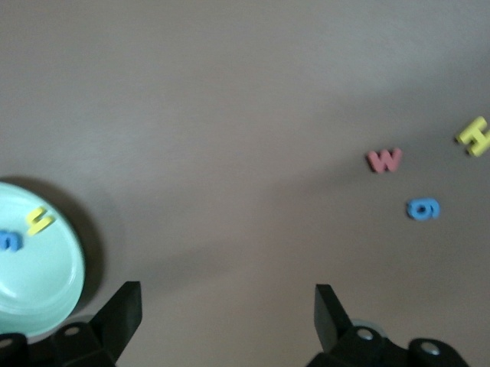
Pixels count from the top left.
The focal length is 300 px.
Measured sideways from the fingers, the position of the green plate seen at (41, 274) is twenty-five centimetres to the left.
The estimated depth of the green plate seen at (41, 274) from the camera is thirty-seven centimetres.
